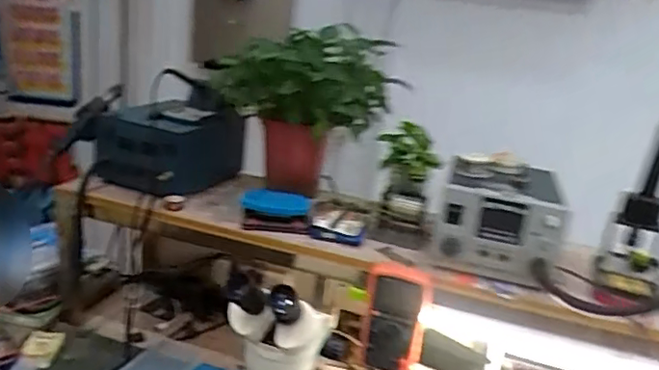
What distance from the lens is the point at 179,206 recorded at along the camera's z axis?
1050 millimetres

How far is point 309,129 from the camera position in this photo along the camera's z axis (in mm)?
1158

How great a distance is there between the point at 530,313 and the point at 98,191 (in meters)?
0.768

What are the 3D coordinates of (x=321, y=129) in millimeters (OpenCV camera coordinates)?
(-16, -110, 1153)

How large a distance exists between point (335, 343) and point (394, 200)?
27.8cm

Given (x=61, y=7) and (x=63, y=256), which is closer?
(x=63, y=256)

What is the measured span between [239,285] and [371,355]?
0.972 ft

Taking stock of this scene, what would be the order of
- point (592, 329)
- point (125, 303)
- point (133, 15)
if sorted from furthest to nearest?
point (133, 15), point (125, 303), point (592, 329)

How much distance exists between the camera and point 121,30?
2083 mm

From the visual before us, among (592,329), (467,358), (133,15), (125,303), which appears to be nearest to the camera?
(592,329)

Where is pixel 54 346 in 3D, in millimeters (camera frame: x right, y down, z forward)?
(-507, 297, 1070)

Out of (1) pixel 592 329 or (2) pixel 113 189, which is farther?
(2) pixel 113 189

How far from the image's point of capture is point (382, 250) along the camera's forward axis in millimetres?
989

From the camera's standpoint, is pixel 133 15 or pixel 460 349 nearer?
pixel 460 349

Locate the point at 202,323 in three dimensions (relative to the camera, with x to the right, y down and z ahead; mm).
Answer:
(-271, 295, 1241)

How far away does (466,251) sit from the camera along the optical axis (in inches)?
35.90

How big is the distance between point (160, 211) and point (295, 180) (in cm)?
29.5

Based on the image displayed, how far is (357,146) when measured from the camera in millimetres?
1214

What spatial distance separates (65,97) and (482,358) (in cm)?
162.2

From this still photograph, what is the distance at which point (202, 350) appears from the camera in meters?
1.141

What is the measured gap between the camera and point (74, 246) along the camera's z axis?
1.177 m

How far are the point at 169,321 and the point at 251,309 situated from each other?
531 millimetres

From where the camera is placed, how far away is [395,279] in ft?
2.939
